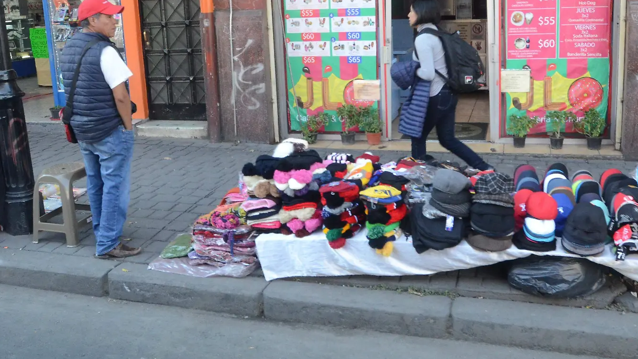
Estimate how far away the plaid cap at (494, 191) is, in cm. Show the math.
Endpoints: (472, 188), (513, 188)
Real span ≈ 25.2 cm
Apparent span = 513 - 472 = 41 px
Focal length ≈ 660 px
Depth = focal length * real span / apparent span = 660 * 25.2 / 41 = 405.7 cm
